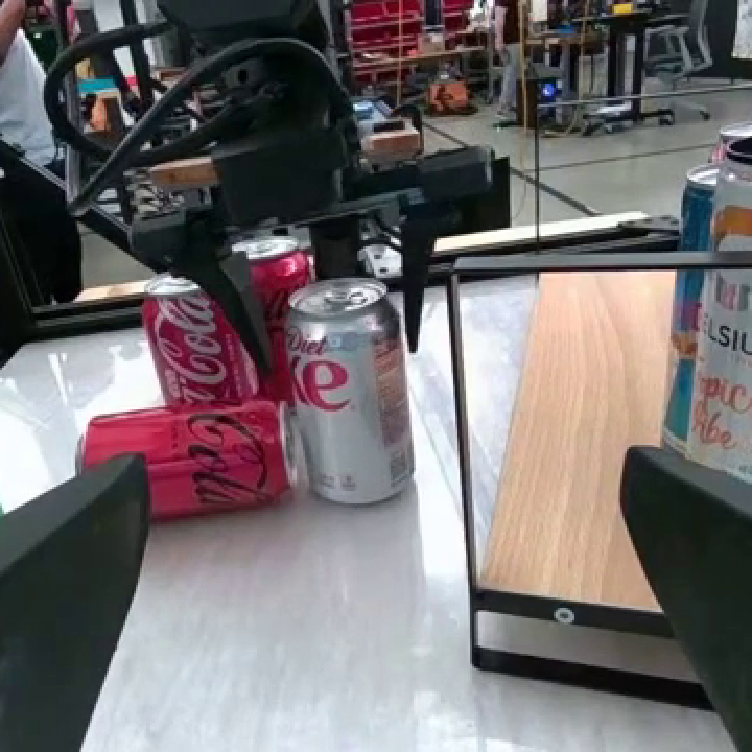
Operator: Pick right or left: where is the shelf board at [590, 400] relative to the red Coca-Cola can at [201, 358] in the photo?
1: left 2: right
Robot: 2
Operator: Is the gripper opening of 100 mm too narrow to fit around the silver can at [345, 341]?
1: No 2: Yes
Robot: 1
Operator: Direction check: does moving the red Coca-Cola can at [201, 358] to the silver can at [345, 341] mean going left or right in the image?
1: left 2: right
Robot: 2
